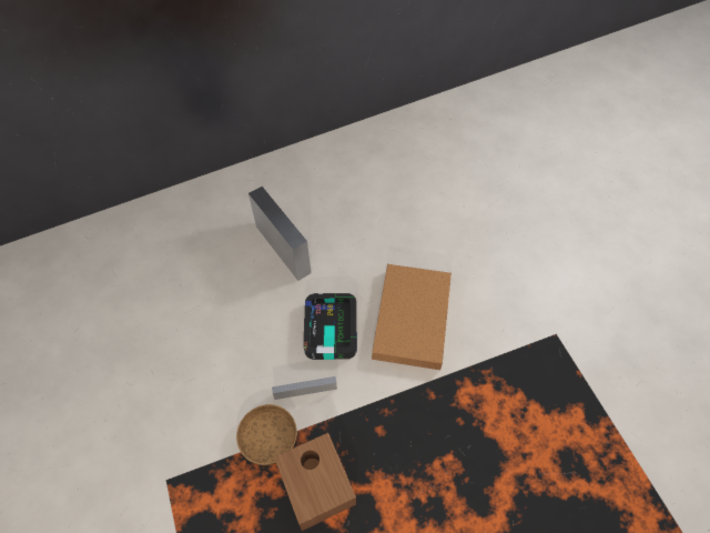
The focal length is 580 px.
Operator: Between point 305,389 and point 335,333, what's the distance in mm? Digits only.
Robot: 90
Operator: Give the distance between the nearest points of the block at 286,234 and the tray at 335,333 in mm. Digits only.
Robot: 40
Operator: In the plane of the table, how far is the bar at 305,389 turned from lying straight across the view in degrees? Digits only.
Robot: 10
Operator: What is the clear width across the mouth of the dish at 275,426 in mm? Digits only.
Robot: 70
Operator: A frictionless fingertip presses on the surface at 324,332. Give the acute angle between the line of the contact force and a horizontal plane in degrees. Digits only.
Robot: 90
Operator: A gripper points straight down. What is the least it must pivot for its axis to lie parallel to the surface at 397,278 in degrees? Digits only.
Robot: 90
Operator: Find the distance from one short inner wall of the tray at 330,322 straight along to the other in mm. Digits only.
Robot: 74
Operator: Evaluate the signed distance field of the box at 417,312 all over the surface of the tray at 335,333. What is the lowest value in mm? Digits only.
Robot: 21
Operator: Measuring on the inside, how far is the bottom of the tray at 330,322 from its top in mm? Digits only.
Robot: 12
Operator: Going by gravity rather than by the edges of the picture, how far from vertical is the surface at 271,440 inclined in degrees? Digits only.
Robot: 90
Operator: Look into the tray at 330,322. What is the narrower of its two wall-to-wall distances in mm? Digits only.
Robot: 54
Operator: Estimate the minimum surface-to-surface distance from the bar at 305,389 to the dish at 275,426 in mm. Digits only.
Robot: 12
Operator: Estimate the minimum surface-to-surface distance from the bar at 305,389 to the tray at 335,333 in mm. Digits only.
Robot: 33
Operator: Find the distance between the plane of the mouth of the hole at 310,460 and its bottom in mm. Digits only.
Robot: 35
